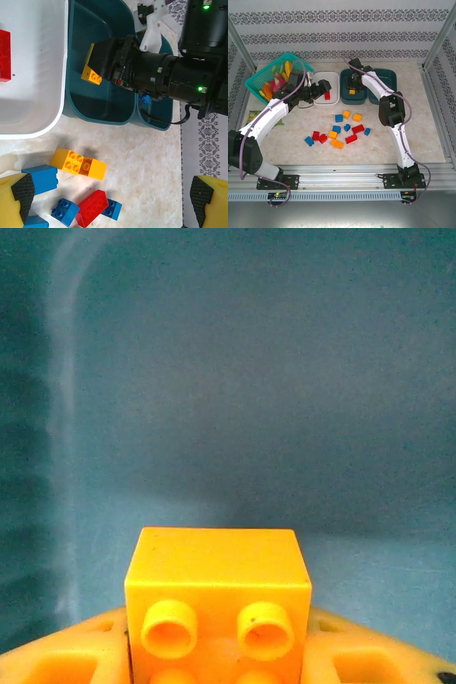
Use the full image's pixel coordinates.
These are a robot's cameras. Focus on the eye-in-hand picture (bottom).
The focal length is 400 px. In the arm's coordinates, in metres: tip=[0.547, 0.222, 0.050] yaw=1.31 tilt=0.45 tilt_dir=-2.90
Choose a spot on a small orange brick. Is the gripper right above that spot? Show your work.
Small orange brick: pixel (218, 621)
Spot straight below the gripper: (216, 629)
Error right in the image ≈ 0.006 m
Error up in the image ≈ 0.013 m
Image right, in the arm's axes = (cos(yaw), sin(yaw)) = (cos(1.31), sin(1.31)) = (0.258, 0.966)
Image up, in the arm's axes = (-sin(yaw), cos(yaw)) = (-0.966, 0.258)
Move = error right × image right + error up × image up = 0.006 × (0.258, 0.966) + 0.013 × (-0.966, 0.258) = (-0.011, 0.009) m
Goal = tip + move = (0.547, 0.222) + (-0.011, 0.009) = (0.536, 0.231) m
Distance to move = √((-0.011)² + 0.009²) = 0.014 m
Lined up (within 0.02 m)? 0.014 < 0.02, so yes
